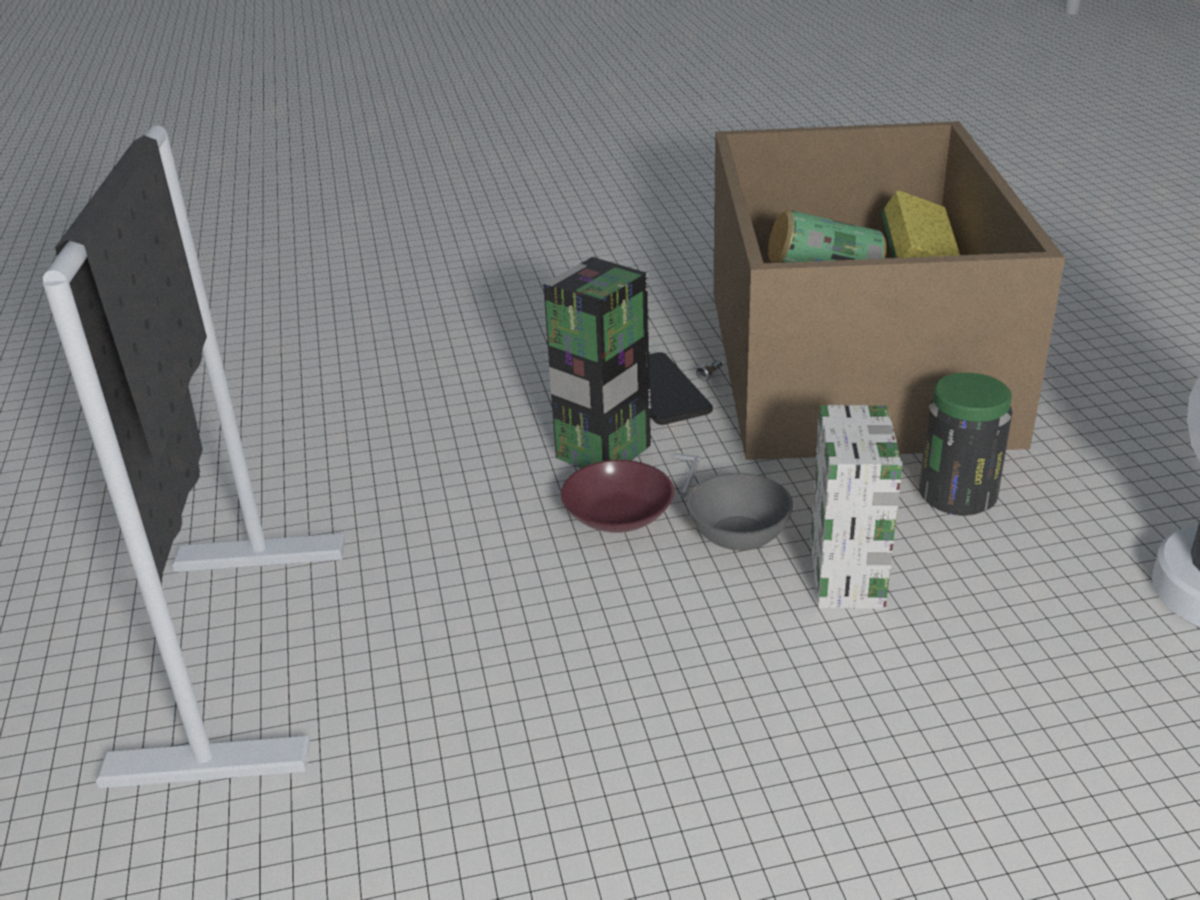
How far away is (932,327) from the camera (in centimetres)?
121.5

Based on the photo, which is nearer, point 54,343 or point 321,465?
point 321,465

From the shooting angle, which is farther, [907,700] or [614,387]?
[614,387]

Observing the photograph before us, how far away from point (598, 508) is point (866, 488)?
1.006 ft

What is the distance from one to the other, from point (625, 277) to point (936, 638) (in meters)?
0.450

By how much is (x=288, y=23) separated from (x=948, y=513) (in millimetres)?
2304

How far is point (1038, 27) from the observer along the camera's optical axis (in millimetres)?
2637

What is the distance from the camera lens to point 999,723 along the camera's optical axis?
975 millimetres

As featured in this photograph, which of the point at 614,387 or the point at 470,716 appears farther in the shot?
the point at 614,387

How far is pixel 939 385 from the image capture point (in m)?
1.171

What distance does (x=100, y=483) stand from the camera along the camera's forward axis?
131.3 centimetres

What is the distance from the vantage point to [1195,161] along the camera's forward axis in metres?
1.956

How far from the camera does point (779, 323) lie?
1.211m

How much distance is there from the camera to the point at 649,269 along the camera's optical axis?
5.588 feet

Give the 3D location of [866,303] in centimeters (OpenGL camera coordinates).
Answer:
(26.0, 14.3, -120.0)

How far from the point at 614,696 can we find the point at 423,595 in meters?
0.223

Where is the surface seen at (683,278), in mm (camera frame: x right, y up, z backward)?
(114, 234, -1675)
